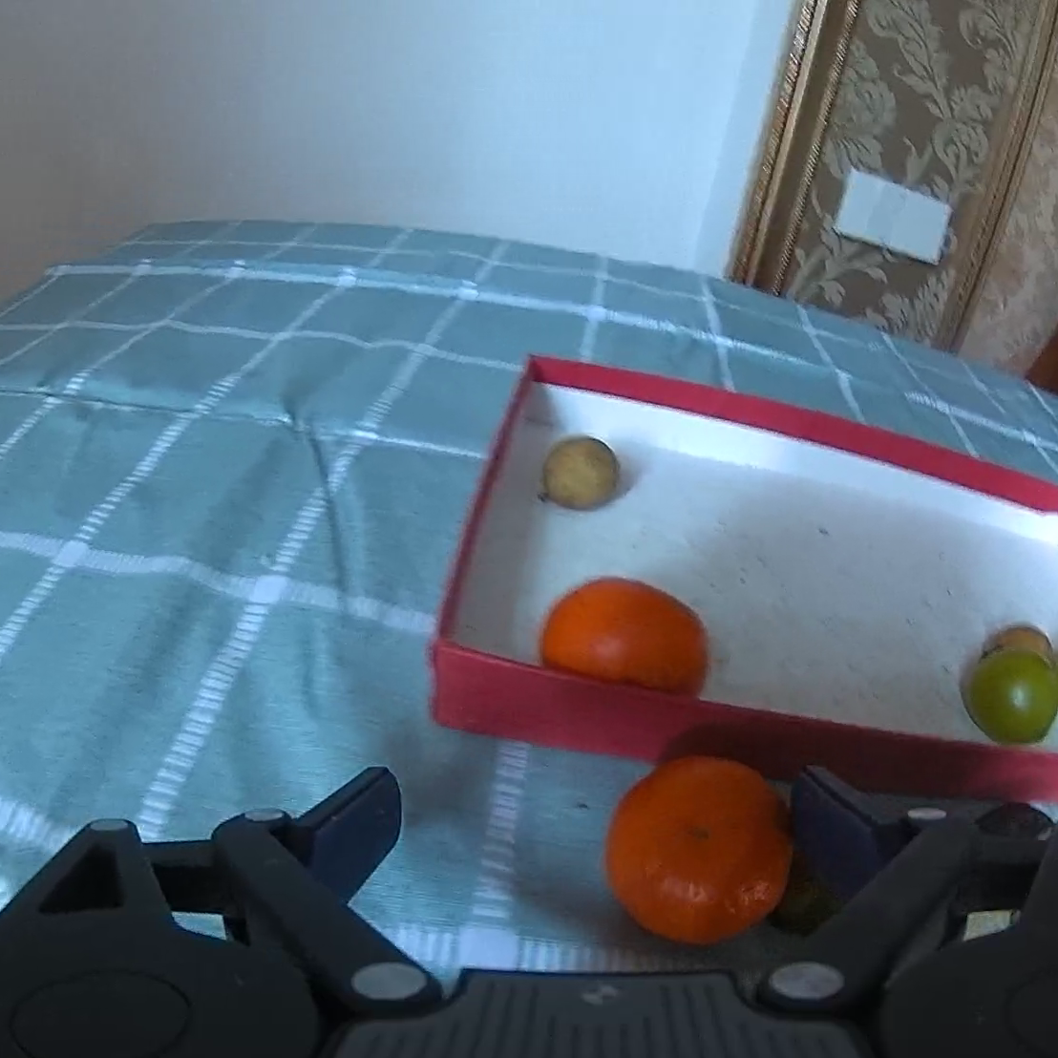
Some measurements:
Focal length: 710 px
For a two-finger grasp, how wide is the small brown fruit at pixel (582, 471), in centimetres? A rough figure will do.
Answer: 3 centimetres.
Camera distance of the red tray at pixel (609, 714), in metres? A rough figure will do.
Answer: 0.18 metres.
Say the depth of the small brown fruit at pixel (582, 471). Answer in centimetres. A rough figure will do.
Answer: 26 centimetres.
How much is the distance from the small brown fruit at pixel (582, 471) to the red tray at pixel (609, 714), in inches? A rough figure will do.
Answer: 5 inches.
